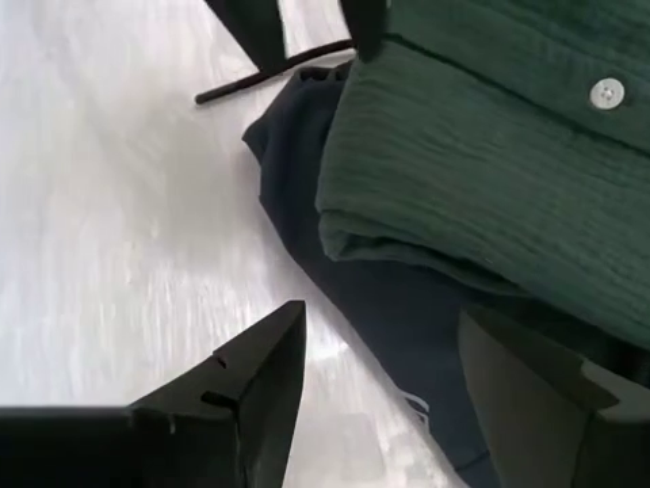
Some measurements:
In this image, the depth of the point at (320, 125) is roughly 20.3 centimetres.
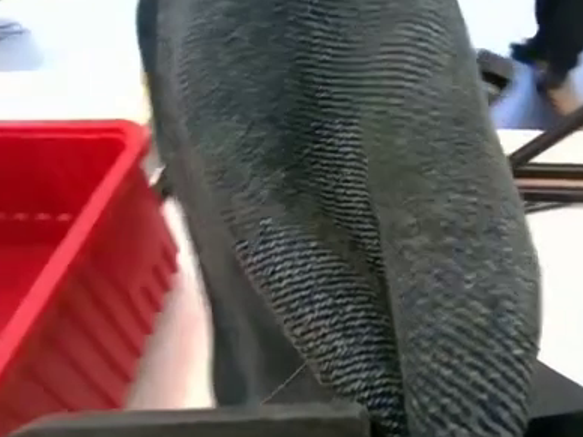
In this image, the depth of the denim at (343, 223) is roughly 7.4 centimetres.
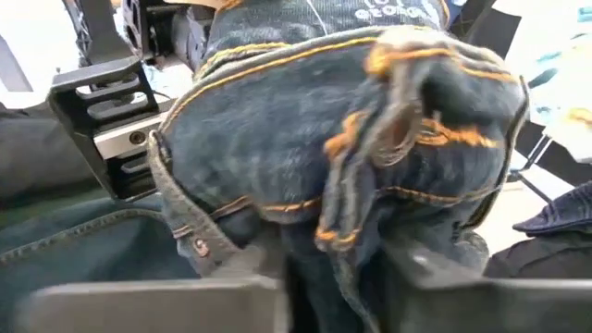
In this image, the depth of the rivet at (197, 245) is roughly 9.3 centimetres.
